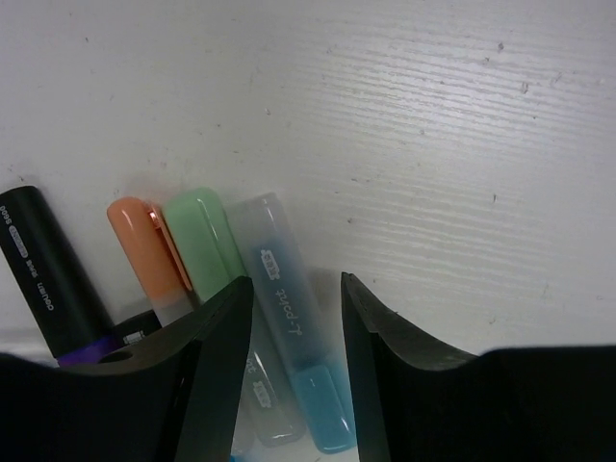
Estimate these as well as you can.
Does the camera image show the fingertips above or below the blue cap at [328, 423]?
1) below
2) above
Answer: 2
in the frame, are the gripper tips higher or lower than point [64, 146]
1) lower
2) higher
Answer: 1
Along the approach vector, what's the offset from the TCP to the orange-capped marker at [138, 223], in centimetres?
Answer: 1.7 cm
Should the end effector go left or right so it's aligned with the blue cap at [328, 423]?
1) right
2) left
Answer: 1
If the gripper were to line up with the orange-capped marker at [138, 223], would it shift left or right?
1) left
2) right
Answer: 1
